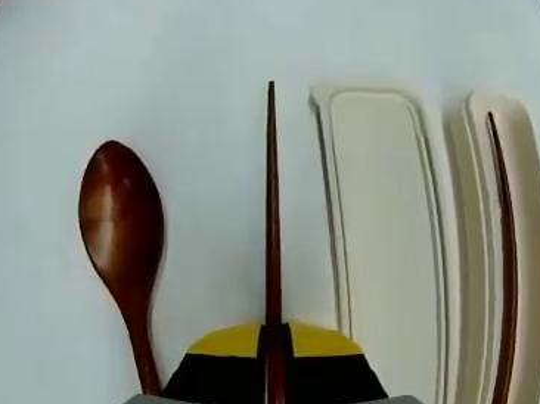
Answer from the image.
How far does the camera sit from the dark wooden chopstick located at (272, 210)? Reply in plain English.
132 millimetres.
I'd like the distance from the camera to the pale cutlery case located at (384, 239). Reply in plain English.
I'd say 132 millimetres.
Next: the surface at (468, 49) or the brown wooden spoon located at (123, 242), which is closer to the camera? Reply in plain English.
The brown wooden spoon located at (123, 242) is nearer.
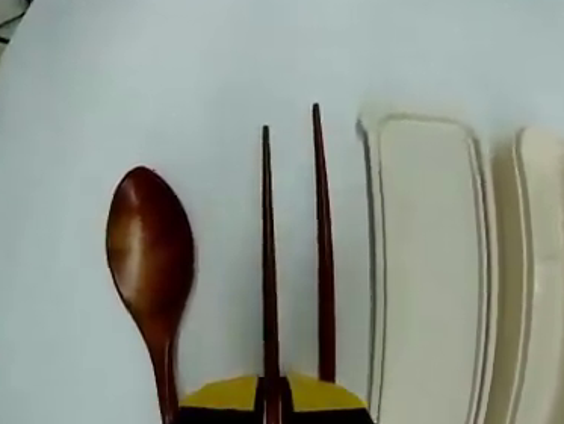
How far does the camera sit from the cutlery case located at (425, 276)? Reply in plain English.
120 millimetres.
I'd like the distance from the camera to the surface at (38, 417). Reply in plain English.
I'd say 112 millimetres.
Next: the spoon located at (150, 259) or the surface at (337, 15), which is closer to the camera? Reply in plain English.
The spoon located at (150, 259) is nearer.
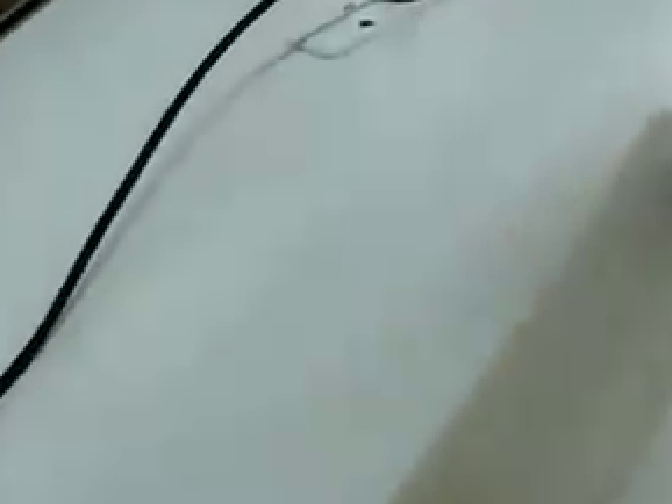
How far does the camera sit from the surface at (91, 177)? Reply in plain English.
279 millimetres.
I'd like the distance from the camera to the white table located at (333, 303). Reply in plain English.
I'd say 191 millimetres.
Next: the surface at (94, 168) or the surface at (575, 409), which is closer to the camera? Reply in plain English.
The surface at (575, 409) is nearer.
